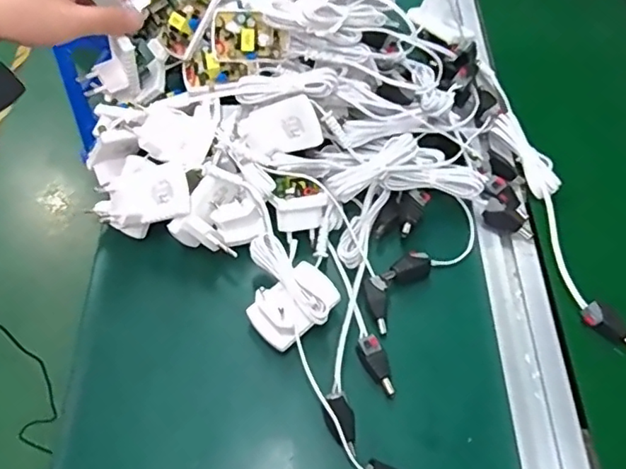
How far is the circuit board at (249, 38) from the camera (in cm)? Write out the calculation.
Edge pixels: (212, 37), (286, 37)
Physical span ≈ 5.7 cm
Apparent span = 286 - 212 = 74 px
Focal length ≈ 560 px
Distance from the camera = focal length × physical span / apparent span = 560 × 5.7 / 74 = 43.1 cm
